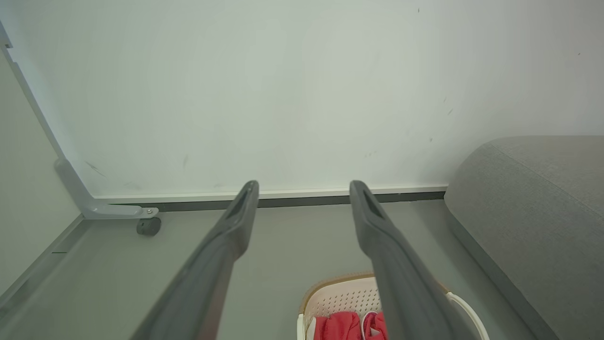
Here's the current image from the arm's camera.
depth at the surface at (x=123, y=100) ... 54.9 cm
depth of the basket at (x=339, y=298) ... 45.0 cm
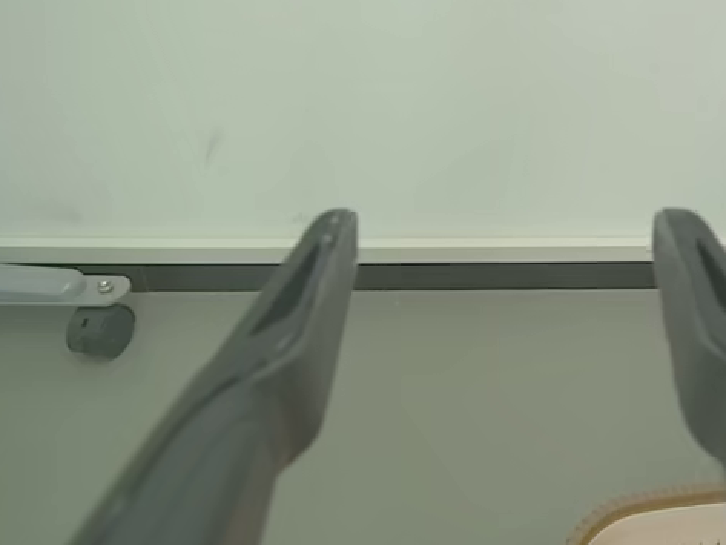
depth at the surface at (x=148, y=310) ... 85.7 cm
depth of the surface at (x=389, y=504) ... 64.5 cm
